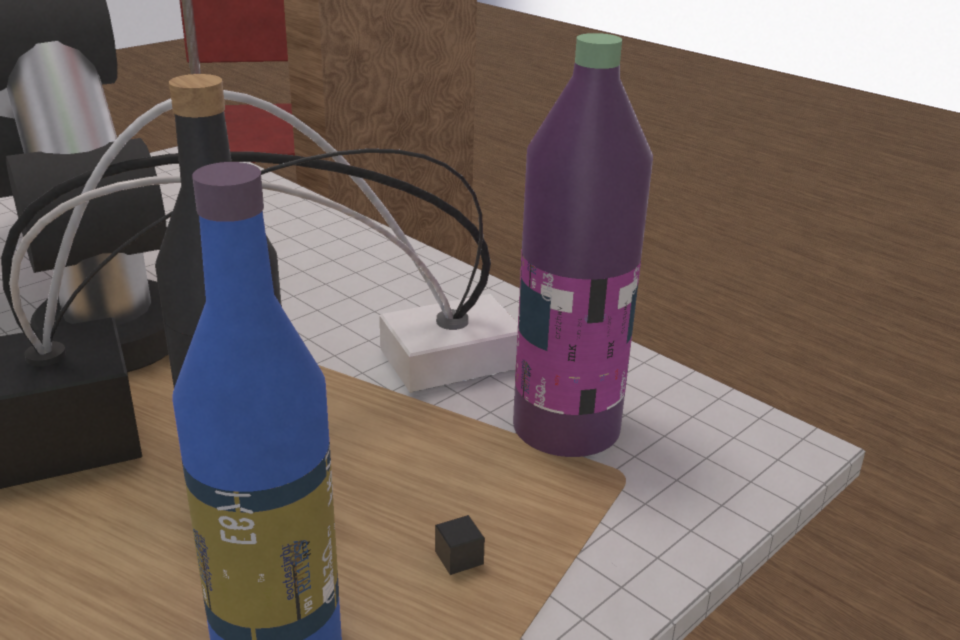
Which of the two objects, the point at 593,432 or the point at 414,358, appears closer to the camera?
the point at 593,432

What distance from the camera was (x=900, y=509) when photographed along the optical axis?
2.001 metres

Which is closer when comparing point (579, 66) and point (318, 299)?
point (579, 66)

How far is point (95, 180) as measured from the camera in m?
0.660

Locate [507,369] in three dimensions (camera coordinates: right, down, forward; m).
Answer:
(0.024, 0.044, 0.853)

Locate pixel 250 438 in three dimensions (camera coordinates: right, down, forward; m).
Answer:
(-0.109, 0.056, 0.459)

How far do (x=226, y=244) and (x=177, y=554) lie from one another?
0.299 meters

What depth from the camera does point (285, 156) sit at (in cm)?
70.3

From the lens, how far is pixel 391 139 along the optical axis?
6.025ft

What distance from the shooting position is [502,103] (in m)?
4.438

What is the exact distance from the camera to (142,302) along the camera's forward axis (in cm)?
85.5

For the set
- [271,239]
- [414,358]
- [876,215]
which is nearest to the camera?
[414,358]

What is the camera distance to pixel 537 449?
757mm

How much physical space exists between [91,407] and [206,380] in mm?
287

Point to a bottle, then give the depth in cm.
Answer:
(581, 259), 66.8 cm

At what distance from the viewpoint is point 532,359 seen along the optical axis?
725 millimetres

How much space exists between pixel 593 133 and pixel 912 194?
3322 millimetres

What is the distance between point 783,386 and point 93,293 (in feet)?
6.321
